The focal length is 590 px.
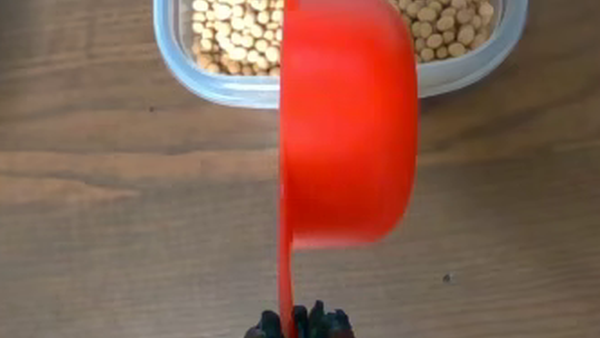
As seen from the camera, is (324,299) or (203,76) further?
(324,299)

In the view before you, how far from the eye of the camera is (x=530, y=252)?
0.940 feet

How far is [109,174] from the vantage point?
31.8cm

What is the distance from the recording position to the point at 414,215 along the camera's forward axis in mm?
296

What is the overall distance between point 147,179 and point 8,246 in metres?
0.085

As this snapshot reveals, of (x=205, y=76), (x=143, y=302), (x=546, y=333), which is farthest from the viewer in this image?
(x=143, y=302)

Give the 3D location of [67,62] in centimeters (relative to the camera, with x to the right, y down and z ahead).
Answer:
(-13.6, -6.2, 33.7)

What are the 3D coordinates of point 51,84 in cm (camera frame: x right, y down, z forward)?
(-14.4, -4.9, 33.5)

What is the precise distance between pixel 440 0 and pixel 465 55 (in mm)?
40

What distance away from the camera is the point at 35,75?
33.7cm

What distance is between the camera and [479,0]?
25.9 cm

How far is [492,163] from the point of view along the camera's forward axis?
0.978 ft

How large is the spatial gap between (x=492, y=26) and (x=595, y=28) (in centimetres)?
9.5

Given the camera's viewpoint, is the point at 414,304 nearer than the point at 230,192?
Yes

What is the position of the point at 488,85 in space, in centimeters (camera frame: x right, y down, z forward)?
(9.8, -4.3, 30.8)

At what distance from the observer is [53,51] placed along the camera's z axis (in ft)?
1.113

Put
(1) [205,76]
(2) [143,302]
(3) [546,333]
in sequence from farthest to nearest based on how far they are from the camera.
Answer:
(2) [143,302]
(3) [546,333]
(1) [205,76]

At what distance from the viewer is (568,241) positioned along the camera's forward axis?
0.286 metres

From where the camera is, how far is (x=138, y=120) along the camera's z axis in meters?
0.324

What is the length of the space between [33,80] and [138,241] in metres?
0.117

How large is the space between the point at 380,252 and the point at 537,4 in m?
0.157

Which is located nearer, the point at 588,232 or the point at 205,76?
the point at 205,76

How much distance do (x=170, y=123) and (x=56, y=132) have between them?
67 millimetres
